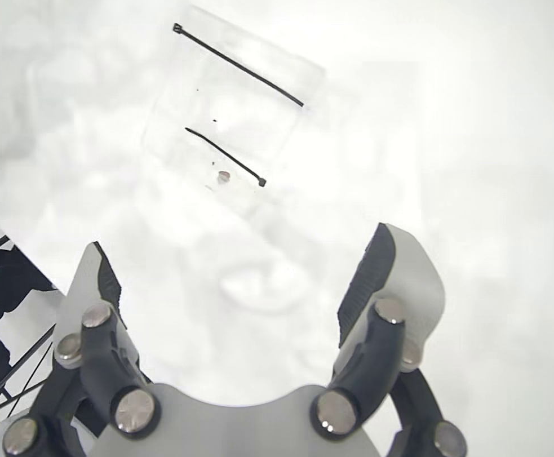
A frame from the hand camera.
Which is further into the scene, the spot at pixel (x=252, y=0) or the spot at pixel (x=273, y=298)?
The spot at pixel (x=273, y=298), I'd say.
The spot at pixel (x=130, y=216) closer than 50 cm to the lens?
yes
Need depth of the spot at pixel (x=416, y=177) from the camera. (in cm) Roughly is fine.
The camera is 18 cm from the spot at pixel (x=416, y=177).
If you stretched a string from the spot at pixel (x=305, y=347) straight to the spot at pixel (x=416, y=177), how long would it be in cm? Roughly is fine.
The distance is about 16 cm.
